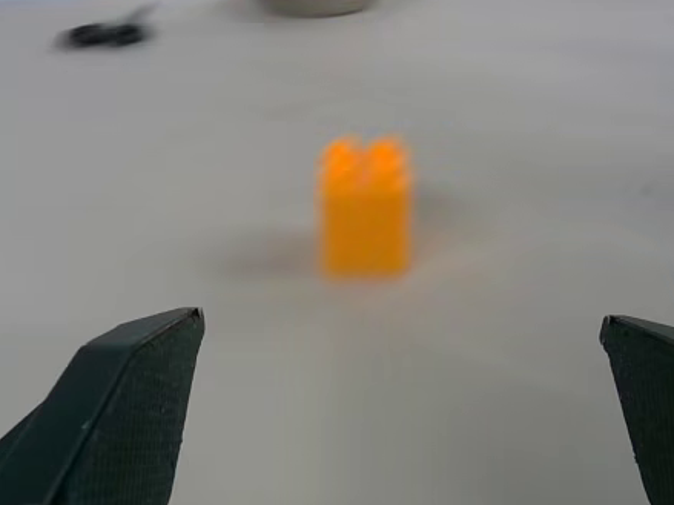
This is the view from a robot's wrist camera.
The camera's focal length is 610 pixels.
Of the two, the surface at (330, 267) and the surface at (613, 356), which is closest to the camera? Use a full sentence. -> In the depth comparison of the surface at (330, 267) and the surface at (613, 356), the closer one is the surface at (613, 356).
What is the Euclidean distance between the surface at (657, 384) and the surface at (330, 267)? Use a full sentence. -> distance from the surface at (657, 384) to the surface at (330, 267) is roughly 16 centimetres
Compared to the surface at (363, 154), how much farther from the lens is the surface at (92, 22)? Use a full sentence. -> The range offset of the surface at (92, 22) beyond the surface at (363, 154) is 34 centimetres.
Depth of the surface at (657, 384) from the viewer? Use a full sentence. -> The range from the camera to the surface at (657, 384) is 8 centimetres.
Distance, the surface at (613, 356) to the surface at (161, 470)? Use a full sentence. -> As the crow flies, the surface at (613, 356) to the surface at (161, 470) is 7 centimetres.
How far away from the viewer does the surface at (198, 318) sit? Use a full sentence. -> In this image, the depth of the surface at (198, 318) is roughly 10 centimetres.
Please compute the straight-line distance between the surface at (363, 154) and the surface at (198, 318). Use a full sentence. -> The distance of the surface at (363, 154) from the surface at (198, 318) is about 15 centimetres.
